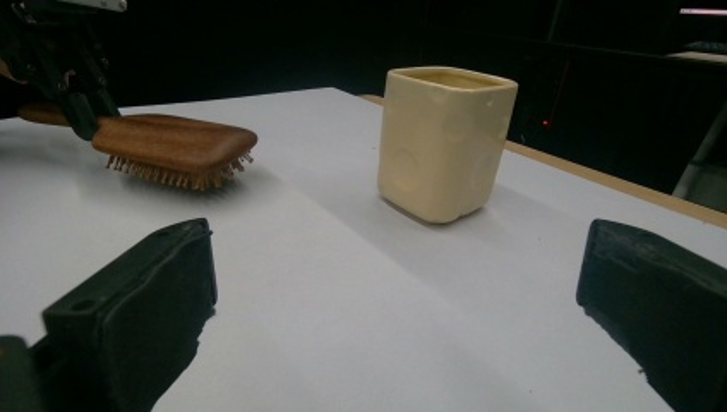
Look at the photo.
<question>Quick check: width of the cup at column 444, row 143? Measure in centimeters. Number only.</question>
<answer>9.7</answer>
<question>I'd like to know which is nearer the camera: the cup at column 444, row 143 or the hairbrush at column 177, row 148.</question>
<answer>cup</answer>
